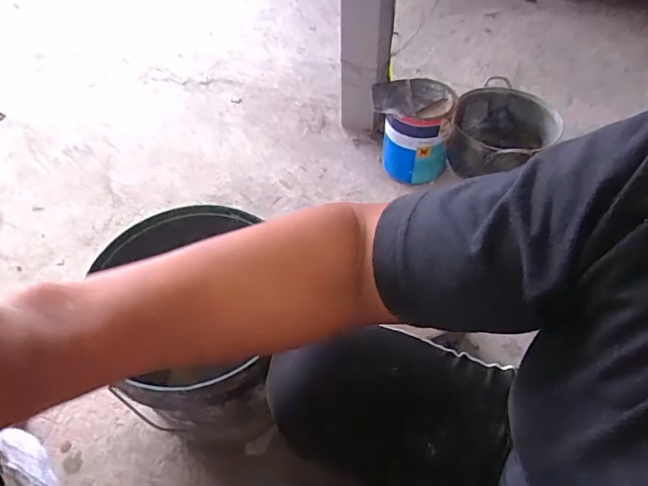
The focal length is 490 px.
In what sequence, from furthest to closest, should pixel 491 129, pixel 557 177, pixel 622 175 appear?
pixel 491 129 → pixel 557 177 → pixel 622 175

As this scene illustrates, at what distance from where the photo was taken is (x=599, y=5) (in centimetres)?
205.8

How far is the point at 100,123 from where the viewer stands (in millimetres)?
1387

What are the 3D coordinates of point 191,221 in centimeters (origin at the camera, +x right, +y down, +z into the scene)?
(-20.9, -3.5, 76.9)

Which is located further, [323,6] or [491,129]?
[323,6]

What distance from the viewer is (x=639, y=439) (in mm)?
212

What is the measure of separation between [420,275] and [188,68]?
147.5 cm

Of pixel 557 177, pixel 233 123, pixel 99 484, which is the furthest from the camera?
pixel 233 123

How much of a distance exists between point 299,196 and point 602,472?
1002mm

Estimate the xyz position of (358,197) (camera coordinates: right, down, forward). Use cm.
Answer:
(8.0, -10.7, 114.4)

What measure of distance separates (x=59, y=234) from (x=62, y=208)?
0.083 metres

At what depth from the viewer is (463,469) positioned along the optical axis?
0.471 m

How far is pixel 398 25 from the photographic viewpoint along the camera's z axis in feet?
6.169

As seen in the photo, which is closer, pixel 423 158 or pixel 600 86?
pixel 423 158

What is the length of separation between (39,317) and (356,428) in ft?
1.199

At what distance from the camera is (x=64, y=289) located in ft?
0.728

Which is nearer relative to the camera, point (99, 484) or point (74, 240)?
point (99, 484)

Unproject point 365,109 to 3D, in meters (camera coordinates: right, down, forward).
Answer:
(0.111, -0.353, 1.291)

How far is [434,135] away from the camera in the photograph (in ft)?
3.663

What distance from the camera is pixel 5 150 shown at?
134.8 cm

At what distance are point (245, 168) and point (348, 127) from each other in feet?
0.999

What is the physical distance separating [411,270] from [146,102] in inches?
54.91

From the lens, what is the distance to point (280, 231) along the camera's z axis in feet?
0.965
